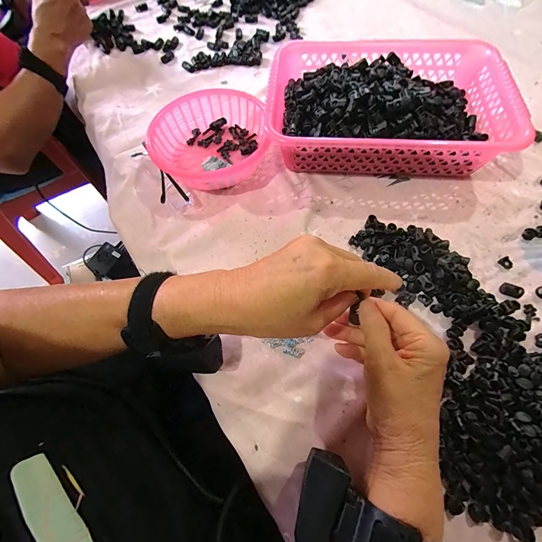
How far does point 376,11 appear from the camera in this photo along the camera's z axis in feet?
1.981

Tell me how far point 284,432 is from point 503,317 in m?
0.254

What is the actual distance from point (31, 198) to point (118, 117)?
0.359 metres

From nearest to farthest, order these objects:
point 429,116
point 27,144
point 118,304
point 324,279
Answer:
1. point 324,279
2. point 118,304
3. point 429,116
4. point 27,144

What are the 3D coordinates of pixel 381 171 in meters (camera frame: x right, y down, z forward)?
(0.148, -0.134, 0.400)

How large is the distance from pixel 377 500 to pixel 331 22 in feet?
2.505

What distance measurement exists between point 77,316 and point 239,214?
0.222 meters

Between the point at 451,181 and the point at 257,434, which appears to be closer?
the point at 257,434

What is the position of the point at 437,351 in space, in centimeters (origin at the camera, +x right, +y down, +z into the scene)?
(13.0, 6.3, 23.3)

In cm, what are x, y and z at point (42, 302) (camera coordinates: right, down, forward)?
(-18.8, 2.6, 24.1)

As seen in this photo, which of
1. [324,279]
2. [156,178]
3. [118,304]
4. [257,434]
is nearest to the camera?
[324,279]

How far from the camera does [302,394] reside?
0.956ft

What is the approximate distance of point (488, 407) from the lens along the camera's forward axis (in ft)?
0.892

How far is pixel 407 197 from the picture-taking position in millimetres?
394

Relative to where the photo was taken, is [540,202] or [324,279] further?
[540,202]

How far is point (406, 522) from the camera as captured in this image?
0.199 m

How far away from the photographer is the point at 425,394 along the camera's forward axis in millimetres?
222

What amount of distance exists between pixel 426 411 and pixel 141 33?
2.631ft

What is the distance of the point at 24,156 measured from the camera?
510 mm

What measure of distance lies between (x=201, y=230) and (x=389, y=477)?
12.35 inches

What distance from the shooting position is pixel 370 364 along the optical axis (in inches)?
9.29

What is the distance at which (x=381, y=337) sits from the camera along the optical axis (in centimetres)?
24.1

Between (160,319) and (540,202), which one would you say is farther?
(540,202)
